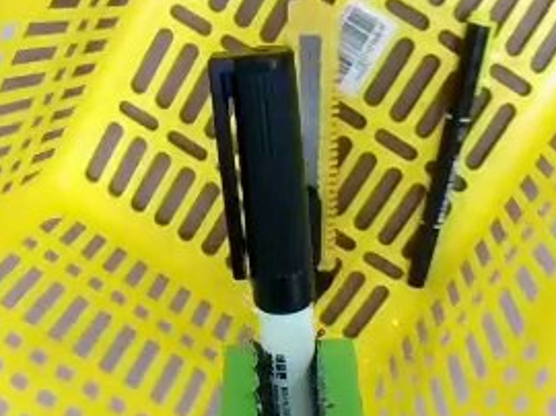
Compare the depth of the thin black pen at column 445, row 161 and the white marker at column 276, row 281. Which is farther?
thin black pen
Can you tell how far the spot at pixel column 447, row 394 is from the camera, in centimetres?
29.6
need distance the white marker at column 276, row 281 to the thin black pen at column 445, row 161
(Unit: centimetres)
21.6
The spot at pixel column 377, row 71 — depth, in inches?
13.1
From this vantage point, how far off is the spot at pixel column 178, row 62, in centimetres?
34.5
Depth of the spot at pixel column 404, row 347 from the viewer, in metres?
0.360
